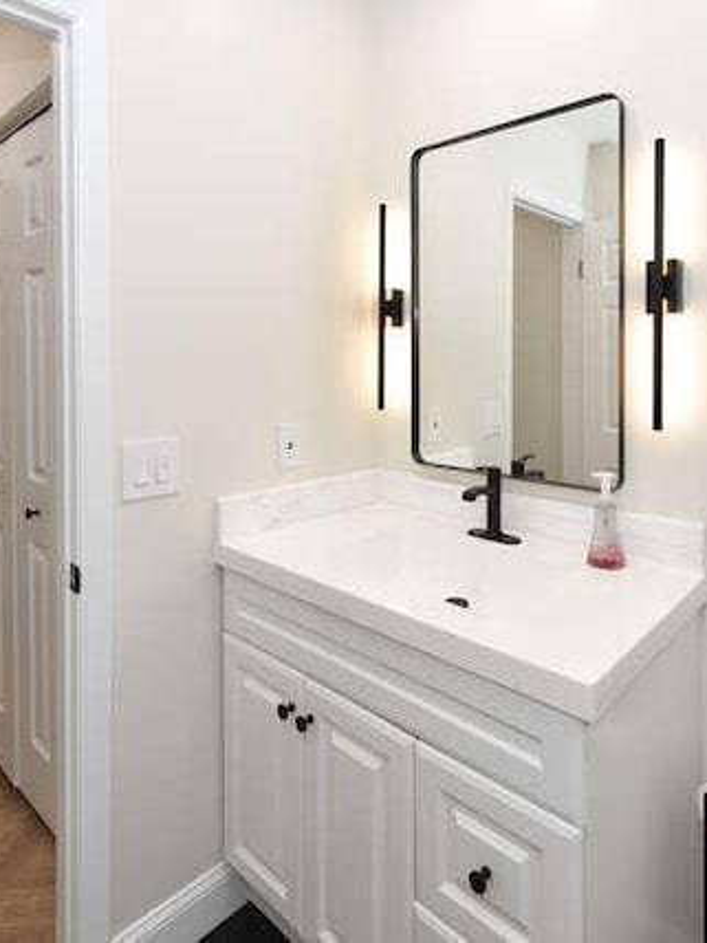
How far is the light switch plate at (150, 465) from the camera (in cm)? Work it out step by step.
Edges: (151, 437), (150, 499)
True size: about 13.2 cm
Size in pixels = sqrt((151 - 150)^2 + (499 - 437)^2) = 62 px
Focal length: about 710 px
Distance = focal length * true size / size in pixels = 710 * 13.2 / 62 = 151.2 cm
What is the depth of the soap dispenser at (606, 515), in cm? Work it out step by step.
Edges: (606, 471), (606, 569)
True size: about 20.7 cm
Size in pixels = 569 - 471 = 98 px
Distance = focal length * true size / size in pixels = 710 * 20.7 / 98 = 150.0 cm
